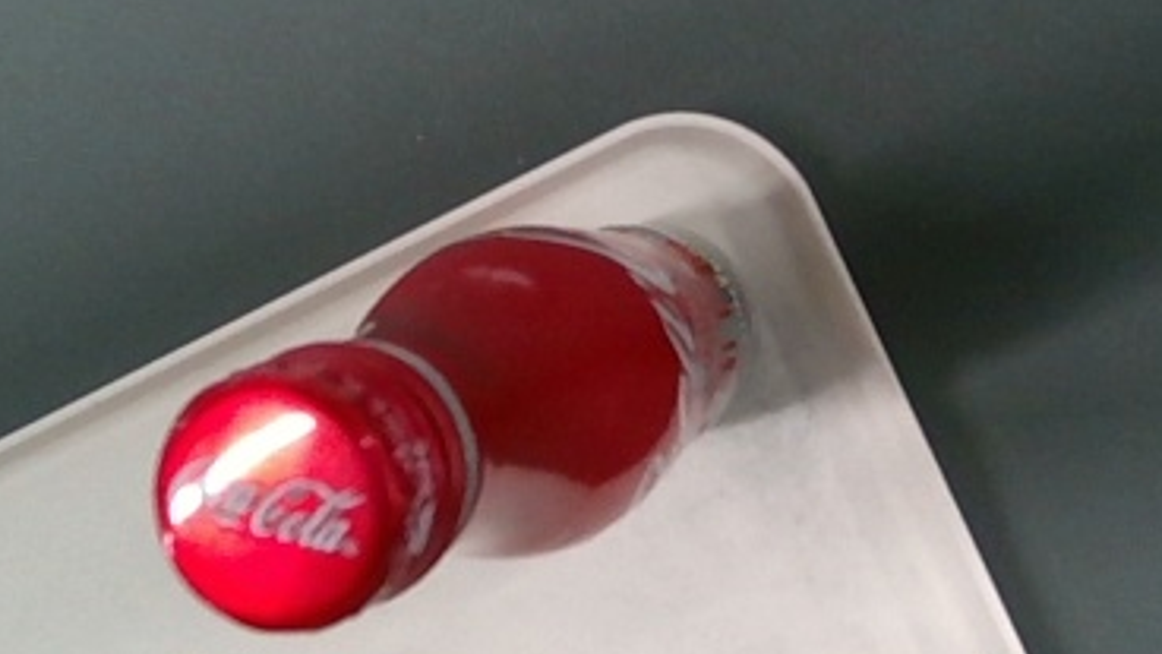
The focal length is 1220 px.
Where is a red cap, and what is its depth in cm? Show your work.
Pixel: (314, 478)
Edge pixels: (168, 554), (459, 416)
Size in the image = sqrt((459 - 168)^2 + (554 - 416)^2) = 322 px
Real size ≈ 3.3 cm
Distance from the camera = focal length * real size / size in the image = 1220 * 3.3 / 322 = 12.5 cm
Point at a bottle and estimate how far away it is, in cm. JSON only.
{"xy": [519, 390], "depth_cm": 16.3}
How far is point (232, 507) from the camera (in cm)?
12.2
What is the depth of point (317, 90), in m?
0.308
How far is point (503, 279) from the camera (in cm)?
18.0
